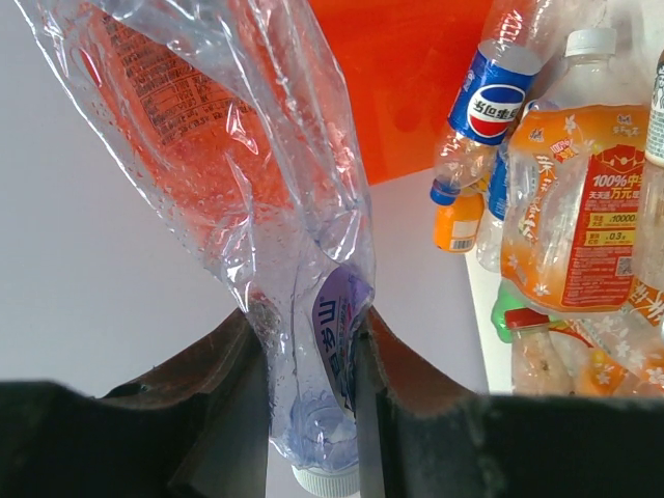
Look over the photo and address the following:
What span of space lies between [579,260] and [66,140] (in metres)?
0.670

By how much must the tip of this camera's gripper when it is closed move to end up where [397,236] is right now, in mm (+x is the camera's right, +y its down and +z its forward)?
(118, -41, 614)

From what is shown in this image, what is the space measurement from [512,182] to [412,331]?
1.504 ft

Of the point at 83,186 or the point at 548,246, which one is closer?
the point at 548,246

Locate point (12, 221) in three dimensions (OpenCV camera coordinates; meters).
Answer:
(-0.476, -0.041, 0.660)

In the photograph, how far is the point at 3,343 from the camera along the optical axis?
2.286 feet

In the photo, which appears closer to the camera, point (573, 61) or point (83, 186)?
point (573, 61)

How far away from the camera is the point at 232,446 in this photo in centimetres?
8.0

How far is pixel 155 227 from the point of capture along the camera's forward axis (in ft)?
2.265

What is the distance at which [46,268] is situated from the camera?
682mm

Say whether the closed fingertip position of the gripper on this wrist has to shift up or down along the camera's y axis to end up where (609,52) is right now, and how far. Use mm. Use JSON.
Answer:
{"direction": "up", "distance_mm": 151}

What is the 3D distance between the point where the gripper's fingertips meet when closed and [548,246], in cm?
23.1

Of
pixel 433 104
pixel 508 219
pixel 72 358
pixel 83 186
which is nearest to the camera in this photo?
pixel 508 219

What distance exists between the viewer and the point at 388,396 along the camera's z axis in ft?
0.226

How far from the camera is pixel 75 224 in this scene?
0.675m

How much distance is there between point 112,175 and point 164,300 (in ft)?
0.680

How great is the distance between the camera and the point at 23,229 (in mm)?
665

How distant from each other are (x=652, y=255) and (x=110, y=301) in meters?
0.705

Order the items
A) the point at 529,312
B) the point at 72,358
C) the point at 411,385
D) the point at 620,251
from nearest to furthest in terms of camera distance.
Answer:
the point at 411,385
the point at 620,251
the point at 529,312
the point at 72,358

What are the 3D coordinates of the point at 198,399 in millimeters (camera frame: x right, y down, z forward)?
(-20, 22, 65)

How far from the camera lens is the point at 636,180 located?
286mm

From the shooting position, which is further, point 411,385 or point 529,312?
point 529,312

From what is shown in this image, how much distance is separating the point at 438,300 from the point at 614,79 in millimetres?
503

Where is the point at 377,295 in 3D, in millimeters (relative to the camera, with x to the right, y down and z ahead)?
(78, 80, 774)

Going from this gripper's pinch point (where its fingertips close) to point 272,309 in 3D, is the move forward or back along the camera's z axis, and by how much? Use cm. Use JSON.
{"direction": "back", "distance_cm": 4.5}

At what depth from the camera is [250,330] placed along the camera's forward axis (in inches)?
4.24

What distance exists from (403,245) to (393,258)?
2.8 cm
